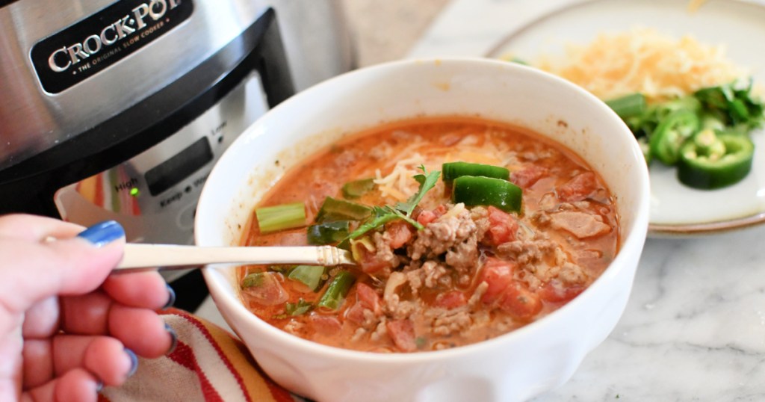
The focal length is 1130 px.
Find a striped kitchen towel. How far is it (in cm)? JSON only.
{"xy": [198, 370], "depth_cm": 37.4}
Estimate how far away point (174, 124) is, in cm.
40.2
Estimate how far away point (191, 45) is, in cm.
40.1
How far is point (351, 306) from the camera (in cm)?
37.6
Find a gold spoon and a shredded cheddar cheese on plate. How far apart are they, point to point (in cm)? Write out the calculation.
Gold spoon: pixel (227, 256), depth ≈ 35.2 cm
Shredded cheddar cheese on plate: pixel (644, 64), depth ≈ 50.5 cm
Offset across the image ≈ 18.3 cm
Depth offset = 50.5 - 35.2 = 15.3 cm
Total distance = √(offset across the image² + depth offset²) = √(18.3² + 15.3²) = 23.9 cm
